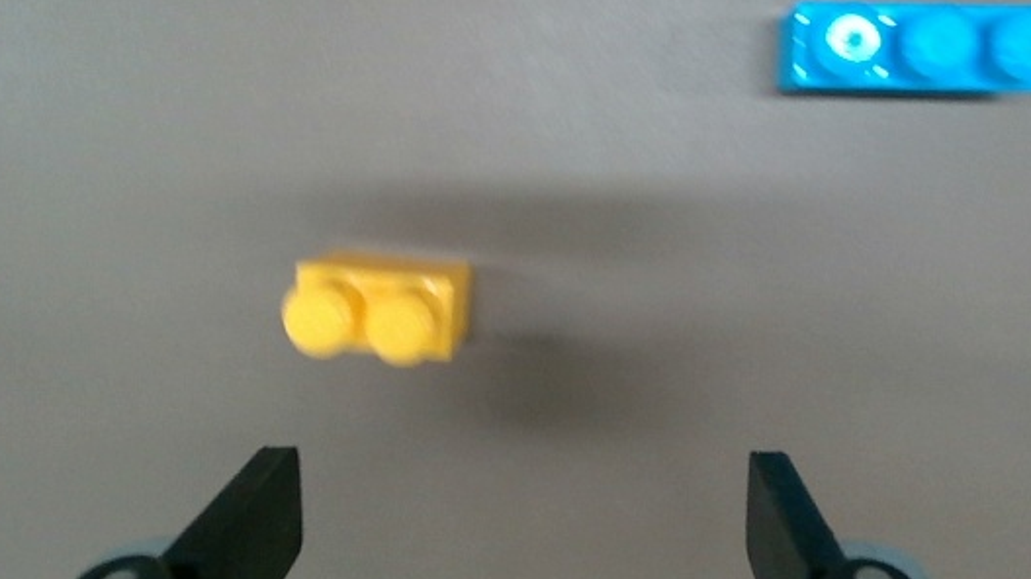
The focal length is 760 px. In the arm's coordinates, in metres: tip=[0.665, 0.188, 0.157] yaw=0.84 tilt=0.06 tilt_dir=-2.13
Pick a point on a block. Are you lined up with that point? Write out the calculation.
Block: pixel (936, 49)
Spot straight below the gripper: (576, 286)
Error right in the image: about 0.130 m
Error up in the image: about 0.094 m
Image right, in the arm's axes = (cos(yaw), sin(yaw)) = (cos(0.84), sin(0.84)) = (0.667, 0.745)
Image up, in the arm's axes = (-sin(yaw), cos(yaw)) = (-0.745, 0.667)
Move = error right * image right + error up * image up = 0.130 * (0.667, 0.745) + 0.094 * (-0.745, 0.667) = (0.017, 0.160) m
Goal = tip + move = (0.665, 0.188) + (0.017, 0.160) = (0.682, 0.348) m
Distance to move = sqrt(0.017^2 + 0.160^2) = 0.161 m
Lined up (within 0.02 m)? 0.161 >= 0.02, so no
